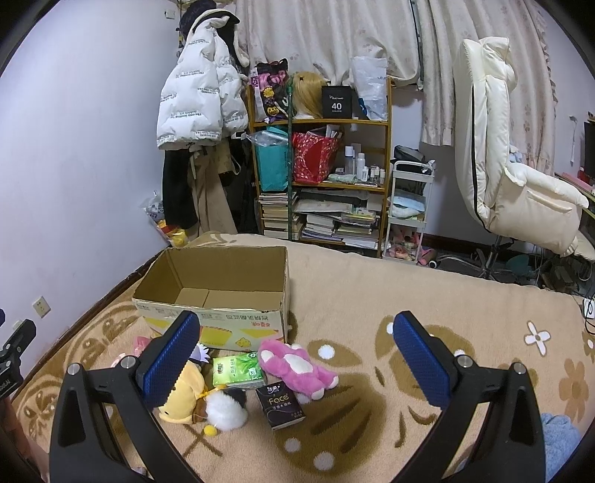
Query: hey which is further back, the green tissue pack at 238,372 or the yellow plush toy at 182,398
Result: The green tissue pack.
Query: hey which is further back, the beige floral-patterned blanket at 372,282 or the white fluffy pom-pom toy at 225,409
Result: The beige floral-patterned blanket.
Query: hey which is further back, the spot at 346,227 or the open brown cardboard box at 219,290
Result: The spot at 346,227.
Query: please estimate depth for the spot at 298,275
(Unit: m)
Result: 0.509 meters.
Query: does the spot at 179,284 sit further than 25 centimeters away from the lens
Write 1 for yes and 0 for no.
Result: 1
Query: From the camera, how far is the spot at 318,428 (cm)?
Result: 23.2 centimeters.
